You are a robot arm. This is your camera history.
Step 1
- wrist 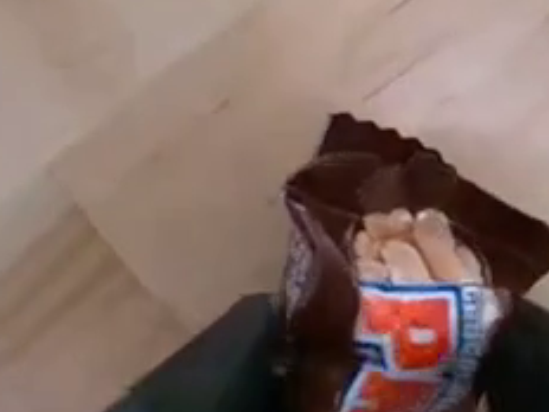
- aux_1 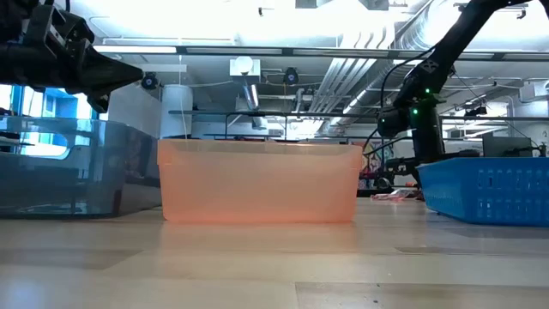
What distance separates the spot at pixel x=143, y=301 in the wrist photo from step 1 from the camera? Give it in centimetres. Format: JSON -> {"answer_cm": 11.7}
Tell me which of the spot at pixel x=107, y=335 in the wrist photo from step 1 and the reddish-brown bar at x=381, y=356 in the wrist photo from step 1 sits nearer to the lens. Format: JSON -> {"answer": "reddish-brown bar at x=381, y=356 in the wrist photo from step 1"}
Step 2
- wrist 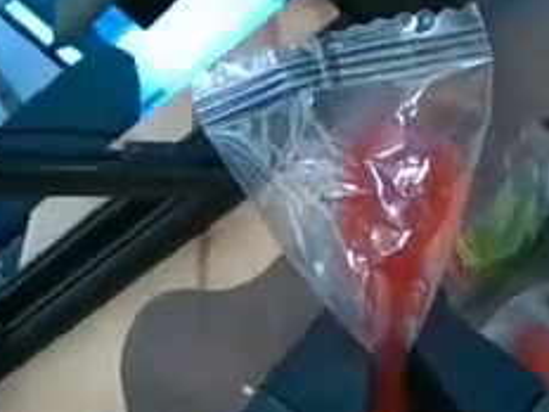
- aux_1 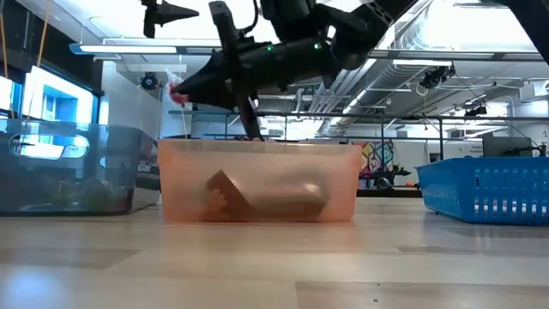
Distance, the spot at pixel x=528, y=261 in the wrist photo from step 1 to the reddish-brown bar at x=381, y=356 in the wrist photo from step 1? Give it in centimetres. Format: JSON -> {"answer_cm": 3.1}
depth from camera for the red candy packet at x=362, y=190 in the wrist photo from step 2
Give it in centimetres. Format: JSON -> {"answer_cm": 9.9}
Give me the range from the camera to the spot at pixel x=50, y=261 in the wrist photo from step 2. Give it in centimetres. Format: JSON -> {"answer_cm": 52.5}
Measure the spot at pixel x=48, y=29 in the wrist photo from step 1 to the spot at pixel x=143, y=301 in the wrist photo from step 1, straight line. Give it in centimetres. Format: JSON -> {"answer_cm": 4.2}
